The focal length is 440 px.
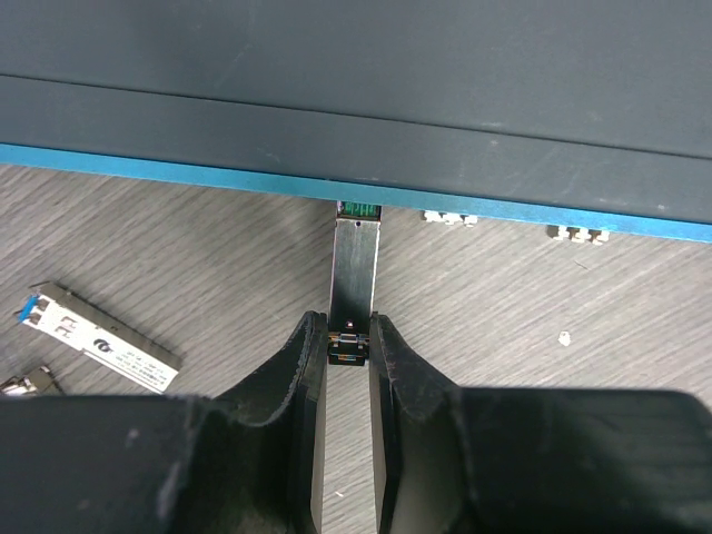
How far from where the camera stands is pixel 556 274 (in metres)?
0.160

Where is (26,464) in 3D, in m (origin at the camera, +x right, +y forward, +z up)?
(-0.024, 0.031, -0.014)

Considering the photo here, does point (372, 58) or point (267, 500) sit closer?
point (267, 500)

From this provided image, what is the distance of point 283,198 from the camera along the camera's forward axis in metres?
0.150

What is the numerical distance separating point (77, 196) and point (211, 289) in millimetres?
55

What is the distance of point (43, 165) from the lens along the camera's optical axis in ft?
0.341

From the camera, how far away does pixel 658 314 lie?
0.542 ft

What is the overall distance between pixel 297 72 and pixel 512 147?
5.4 cm

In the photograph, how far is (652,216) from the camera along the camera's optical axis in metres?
0.111

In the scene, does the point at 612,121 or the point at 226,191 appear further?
the point at 226,191

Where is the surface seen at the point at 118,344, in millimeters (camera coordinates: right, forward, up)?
(-86, 156, -27)

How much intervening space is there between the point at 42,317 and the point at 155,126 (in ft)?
0.304

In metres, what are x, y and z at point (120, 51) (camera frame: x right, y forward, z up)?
(-0.054, 0.098, 0.050)

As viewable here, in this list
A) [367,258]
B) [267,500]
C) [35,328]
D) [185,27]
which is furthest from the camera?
[35,328]

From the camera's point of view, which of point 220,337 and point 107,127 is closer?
point 107,127

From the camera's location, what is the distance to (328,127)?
10.4 centimetres

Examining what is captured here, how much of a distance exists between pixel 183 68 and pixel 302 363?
73mm

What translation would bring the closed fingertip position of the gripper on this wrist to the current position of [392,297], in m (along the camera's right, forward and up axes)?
(0.016, 0.012, 0.008)

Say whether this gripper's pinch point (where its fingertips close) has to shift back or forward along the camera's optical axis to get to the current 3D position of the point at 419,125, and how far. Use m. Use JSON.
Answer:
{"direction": "back", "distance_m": 0.046}

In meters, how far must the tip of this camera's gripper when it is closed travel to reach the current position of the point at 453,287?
0.042

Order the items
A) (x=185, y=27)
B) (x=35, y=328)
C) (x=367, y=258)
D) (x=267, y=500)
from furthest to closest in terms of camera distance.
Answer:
(x=35, y=328) > (x=367, y=258) > (x=185, y=27) > (x=267, y=500)

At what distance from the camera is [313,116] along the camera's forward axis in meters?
0.103

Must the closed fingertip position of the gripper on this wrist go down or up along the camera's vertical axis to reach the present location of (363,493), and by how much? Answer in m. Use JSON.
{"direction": "down", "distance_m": 0.078}

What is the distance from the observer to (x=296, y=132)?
10.4 cm

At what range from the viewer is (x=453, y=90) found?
0.333 feet

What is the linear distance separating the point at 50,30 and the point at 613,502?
130 millimetres
